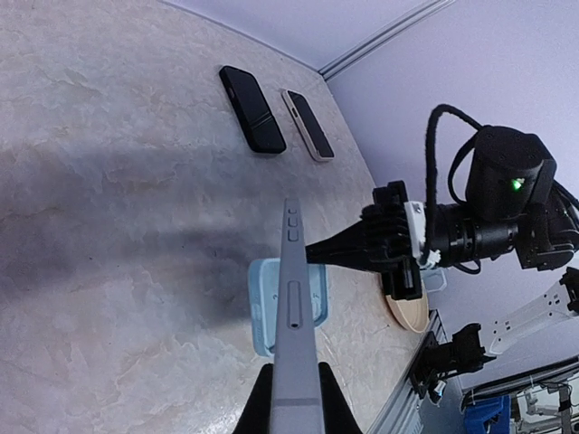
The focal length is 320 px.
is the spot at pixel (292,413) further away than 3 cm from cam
yes
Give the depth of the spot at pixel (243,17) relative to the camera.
Approximately 55 cm.
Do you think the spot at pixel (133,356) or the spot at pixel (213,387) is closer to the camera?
The spot at pixel (133,356) is nearer.
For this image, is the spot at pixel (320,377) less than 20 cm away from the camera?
yes
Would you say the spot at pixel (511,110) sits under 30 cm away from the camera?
no
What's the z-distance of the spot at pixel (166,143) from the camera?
That's 31 cm.
